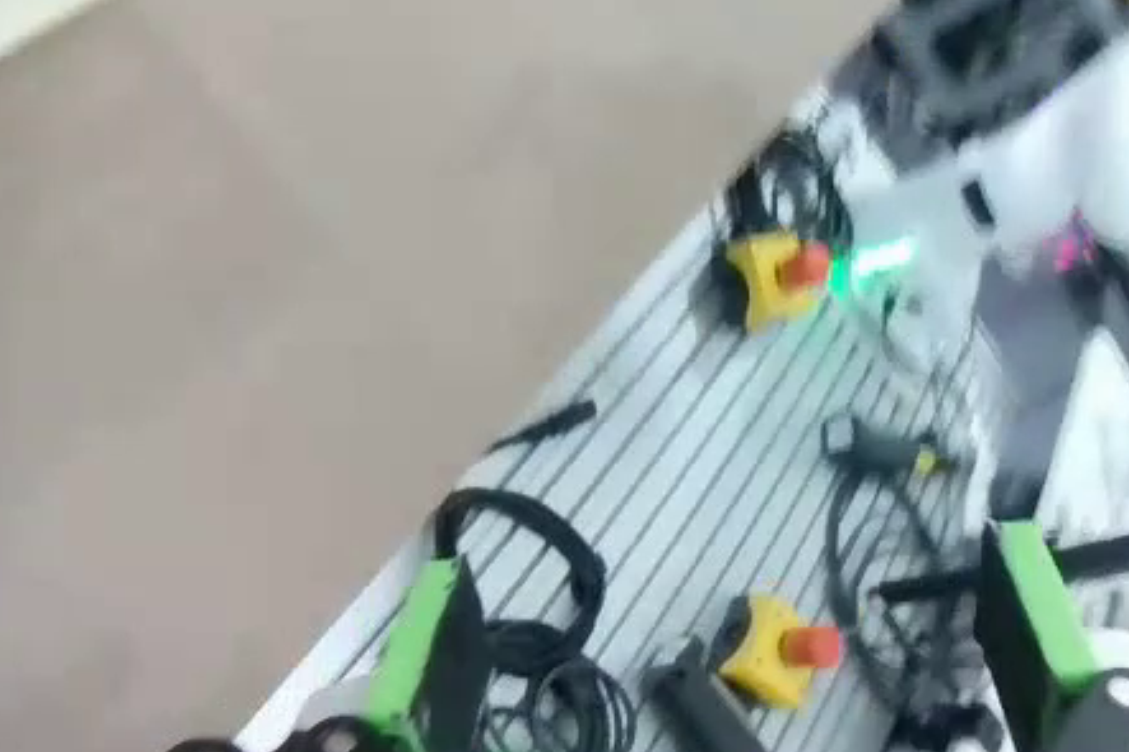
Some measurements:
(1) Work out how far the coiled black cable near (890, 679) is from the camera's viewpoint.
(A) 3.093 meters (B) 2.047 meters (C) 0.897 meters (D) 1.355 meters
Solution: (C) 0.897 meters
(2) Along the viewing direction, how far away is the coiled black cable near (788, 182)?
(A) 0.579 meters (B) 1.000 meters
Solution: (B) 1.000 meters
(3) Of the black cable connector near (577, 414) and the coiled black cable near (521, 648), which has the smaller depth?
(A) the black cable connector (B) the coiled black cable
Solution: (B) the coiled black cable
